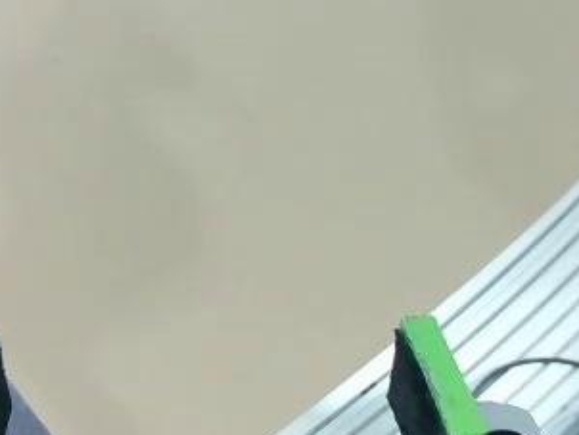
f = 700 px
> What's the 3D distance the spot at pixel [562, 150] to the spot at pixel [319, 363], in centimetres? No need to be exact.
about 30 centimetres
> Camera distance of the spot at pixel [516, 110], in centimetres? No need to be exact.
about 62 centimetres
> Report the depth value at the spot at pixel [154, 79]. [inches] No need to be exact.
about 24 inches
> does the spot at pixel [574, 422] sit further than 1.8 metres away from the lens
no
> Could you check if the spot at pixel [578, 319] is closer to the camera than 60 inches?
yes
